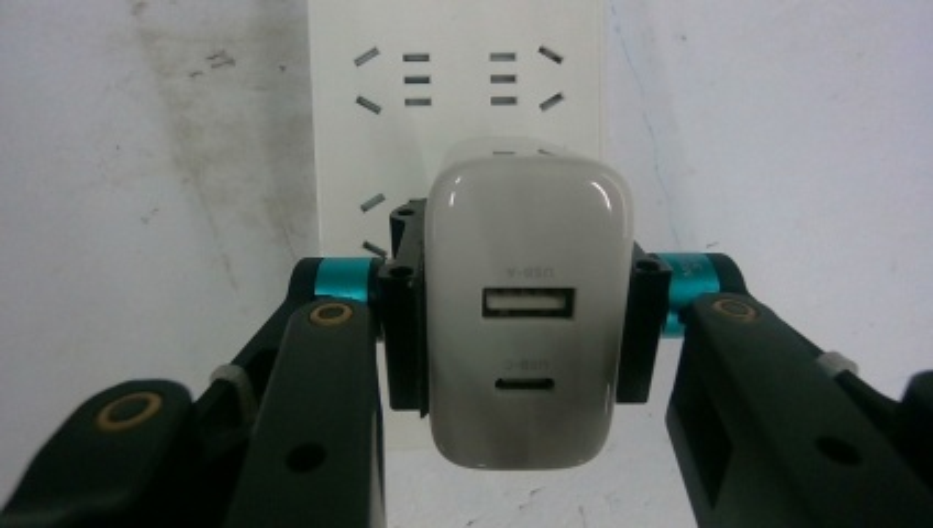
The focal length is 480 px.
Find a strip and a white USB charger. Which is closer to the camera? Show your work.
Strip: pixel (458, 89), depth: about 14.0 cm
White USB charger: pixel (529, 315), depth: about 8.4 cm
Depths: 8.4 < 14.0
Closer to the camera: white USB charger
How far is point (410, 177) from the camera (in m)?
0.14
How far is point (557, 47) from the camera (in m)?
0.14
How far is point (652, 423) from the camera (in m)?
0.18
